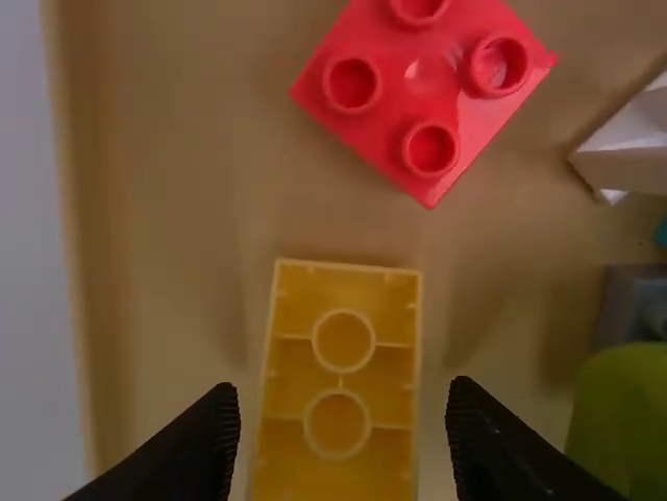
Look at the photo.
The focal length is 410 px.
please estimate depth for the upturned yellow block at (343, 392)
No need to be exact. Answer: ~8 cm
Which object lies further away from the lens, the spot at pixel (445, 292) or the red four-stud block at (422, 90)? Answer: The spot at pixel (445, 292)
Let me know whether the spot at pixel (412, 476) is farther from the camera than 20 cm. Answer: Nope
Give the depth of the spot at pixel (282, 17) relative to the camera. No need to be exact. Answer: ~8 cm
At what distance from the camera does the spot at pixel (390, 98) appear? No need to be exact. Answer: ~7 cm
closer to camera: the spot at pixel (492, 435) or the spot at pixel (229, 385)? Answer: The spot at pixel (492, 435)
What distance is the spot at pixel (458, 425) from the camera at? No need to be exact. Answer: ~9 cm
